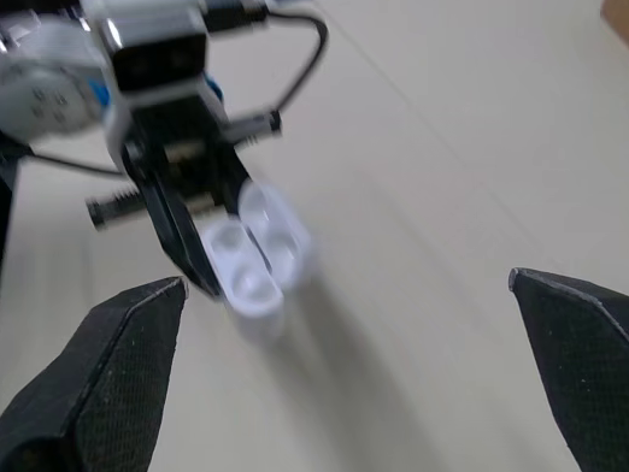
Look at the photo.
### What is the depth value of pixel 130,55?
about 18.5 cm

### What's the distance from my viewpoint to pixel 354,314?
about 31.1 cm

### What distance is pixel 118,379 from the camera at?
about 6.7 cm

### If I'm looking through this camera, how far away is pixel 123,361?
about 6.9 cm

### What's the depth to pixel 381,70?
about 50.5 cm

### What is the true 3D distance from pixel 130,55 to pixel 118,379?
about 15.6 cm

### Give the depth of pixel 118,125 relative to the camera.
about 22.7 cm

